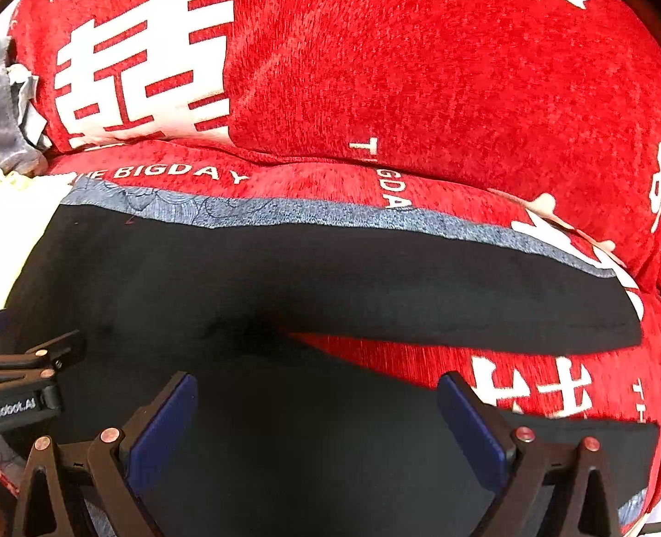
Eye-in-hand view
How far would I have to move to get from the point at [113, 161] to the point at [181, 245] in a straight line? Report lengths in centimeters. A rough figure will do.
About 25cm.
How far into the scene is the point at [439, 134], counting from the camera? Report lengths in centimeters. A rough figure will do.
The camera is 28cm from the point at [439, 134].
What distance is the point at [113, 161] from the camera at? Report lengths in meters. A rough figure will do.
0.31m.
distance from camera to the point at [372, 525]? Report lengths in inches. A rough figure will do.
The camera is 4in from the point at [372, 525].
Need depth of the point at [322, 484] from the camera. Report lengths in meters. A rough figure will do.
Its depth is about 0.13m.
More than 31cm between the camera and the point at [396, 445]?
no
